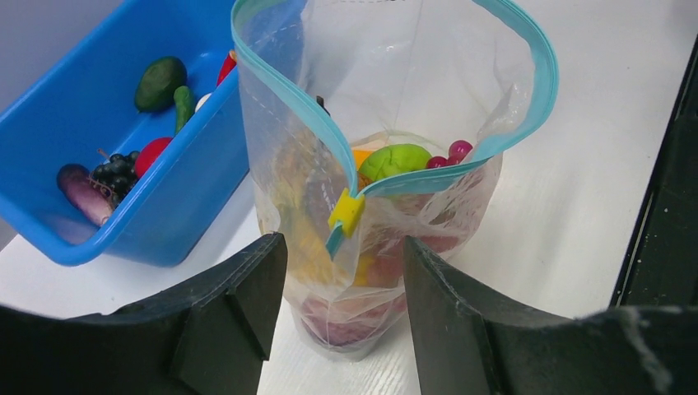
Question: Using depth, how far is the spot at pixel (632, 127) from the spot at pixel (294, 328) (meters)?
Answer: 0.402

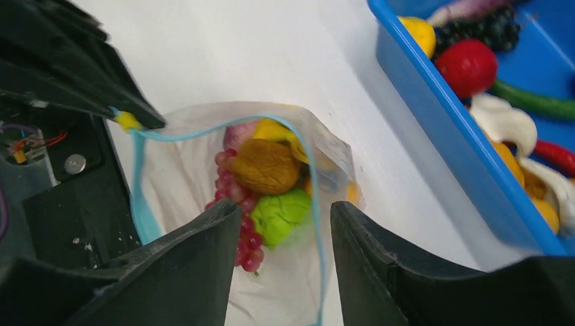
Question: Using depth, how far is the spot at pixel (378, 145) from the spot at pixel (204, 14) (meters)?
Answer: 0.348

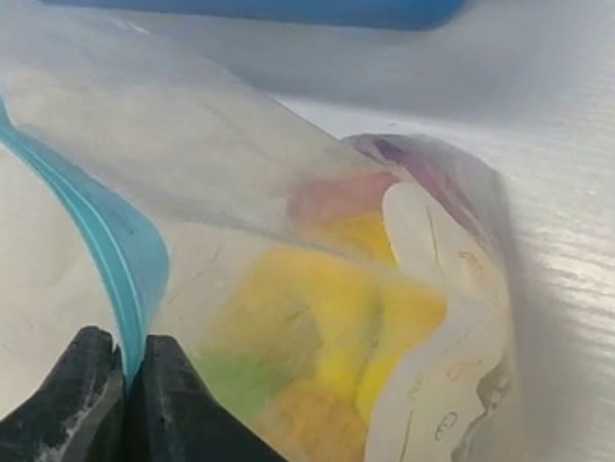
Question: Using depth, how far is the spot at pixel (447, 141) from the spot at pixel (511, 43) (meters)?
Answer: 0.048

